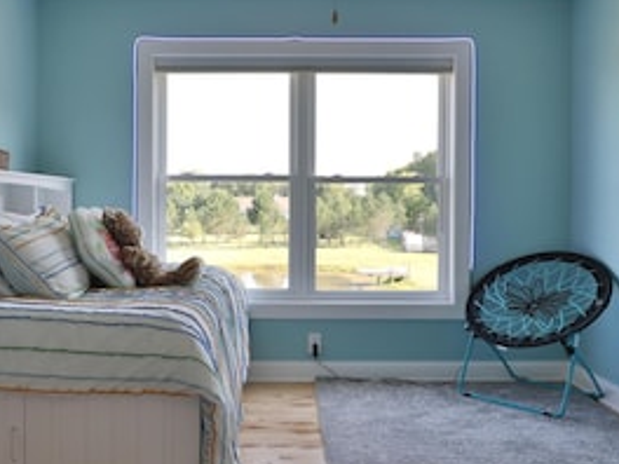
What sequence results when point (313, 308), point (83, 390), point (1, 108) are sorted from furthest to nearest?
point (313, 308)
point (1, 108)
point (83, 390)

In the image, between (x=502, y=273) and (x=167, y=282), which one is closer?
(x=167, y=282)

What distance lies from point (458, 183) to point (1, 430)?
10.0 feet

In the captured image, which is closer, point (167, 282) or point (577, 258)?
point (167, 282)

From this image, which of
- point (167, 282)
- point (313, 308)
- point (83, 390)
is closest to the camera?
point (83, 390)

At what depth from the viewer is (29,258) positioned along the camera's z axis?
8.71 feet

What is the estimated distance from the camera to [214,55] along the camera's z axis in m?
4.34

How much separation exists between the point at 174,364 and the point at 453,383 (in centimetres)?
250

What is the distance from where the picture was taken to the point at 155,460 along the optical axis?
91.9 inches

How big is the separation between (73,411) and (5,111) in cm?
215

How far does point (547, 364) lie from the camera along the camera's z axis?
176 inches

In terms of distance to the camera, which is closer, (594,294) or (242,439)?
(242,439)

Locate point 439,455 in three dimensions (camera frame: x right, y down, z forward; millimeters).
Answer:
(538, 939, 3117)

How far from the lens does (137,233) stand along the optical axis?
129 inches

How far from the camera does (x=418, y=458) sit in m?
3.08

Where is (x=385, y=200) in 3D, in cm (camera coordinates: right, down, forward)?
(46, -20, 455)

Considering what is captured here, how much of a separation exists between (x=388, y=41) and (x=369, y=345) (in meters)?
1.86

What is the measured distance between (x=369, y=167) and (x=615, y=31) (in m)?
1.54

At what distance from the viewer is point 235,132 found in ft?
14.7

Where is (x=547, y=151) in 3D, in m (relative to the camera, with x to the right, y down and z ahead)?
(1.45, -0.50, 4.54)

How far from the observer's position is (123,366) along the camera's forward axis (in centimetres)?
228

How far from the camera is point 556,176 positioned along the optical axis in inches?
179

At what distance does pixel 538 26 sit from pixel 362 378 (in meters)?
2.40
